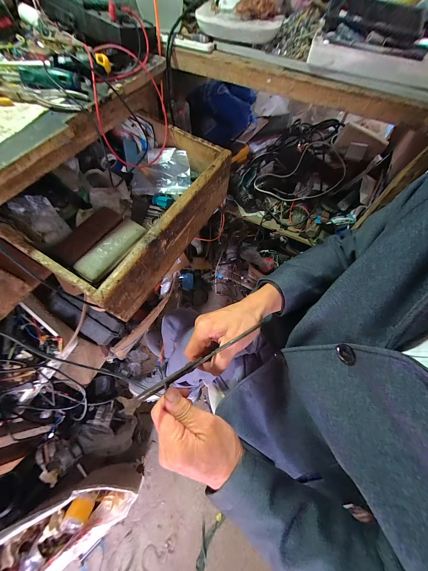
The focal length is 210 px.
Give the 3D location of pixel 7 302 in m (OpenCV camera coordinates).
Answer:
(-0.387, 0.032, 0.395)

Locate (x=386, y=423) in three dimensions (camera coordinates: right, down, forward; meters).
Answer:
(0.148, 0.119, 0.181)

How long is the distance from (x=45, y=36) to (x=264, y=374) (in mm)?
770

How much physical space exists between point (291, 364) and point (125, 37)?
24.57 inches

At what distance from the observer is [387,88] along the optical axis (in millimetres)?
356

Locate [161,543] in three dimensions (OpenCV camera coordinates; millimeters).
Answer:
(-175, 863, 704)

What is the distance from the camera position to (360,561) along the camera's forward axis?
207 millimetres

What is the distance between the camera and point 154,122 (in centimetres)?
46.6

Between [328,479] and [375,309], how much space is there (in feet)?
0.848

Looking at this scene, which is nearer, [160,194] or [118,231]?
[118,231]

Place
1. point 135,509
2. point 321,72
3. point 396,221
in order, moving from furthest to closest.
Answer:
point 135,509 → point 321,72 → point 396,221

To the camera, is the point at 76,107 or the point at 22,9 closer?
the point at 76,107

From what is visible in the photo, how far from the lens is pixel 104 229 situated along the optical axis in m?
0.426

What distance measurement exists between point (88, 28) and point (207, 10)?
222mm

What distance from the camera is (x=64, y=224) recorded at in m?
0.416

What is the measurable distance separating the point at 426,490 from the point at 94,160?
27.65 inches

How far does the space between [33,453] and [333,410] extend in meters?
1.057

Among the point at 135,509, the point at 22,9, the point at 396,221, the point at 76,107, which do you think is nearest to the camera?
the point at 396,221

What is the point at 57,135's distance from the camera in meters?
0.317

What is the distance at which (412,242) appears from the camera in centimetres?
18.2

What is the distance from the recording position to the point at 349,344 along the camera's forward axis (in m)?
0.224

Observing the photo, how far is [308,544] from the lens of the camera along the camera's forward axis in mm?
208
